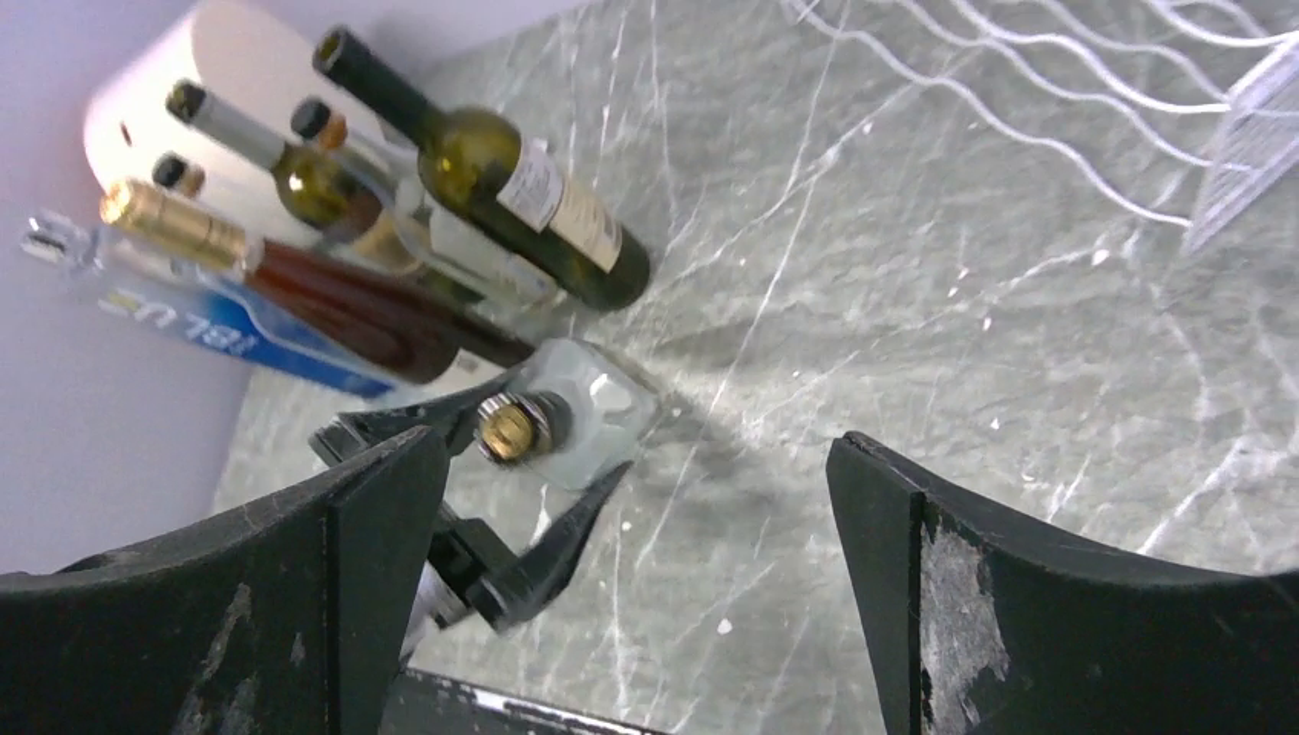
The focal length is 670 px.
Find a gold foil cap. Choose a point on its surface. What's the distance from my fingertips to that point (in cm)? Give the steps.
Where the fingertips would meet: at (635, 448), depth ≈ 14.9 cm
Gold foil cap: at (201, 238), depth ≈ 37.2 cm
Ahead = object depth - fingertip depth = 37.2 - 14.9 = 22.3 cm
Right of the fingertips ≈ -25.4 cm
Down from the fingertips ≈ -9.0 cm
Distance = √(ahead² + right² + down²) = √(22.3² + (-25.4)² + (-9.0)²) = 35.0 cm
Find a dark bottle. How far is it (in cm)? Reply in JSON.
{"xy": [489, 175], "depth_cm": 42.1}
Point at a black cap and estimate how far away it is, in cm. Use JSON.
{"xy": [313, 114], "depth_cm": 42.1}
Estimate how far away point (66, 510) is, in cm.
67.8
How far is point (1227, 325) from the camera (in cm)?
36.3
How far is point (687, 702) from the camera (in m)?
0.44
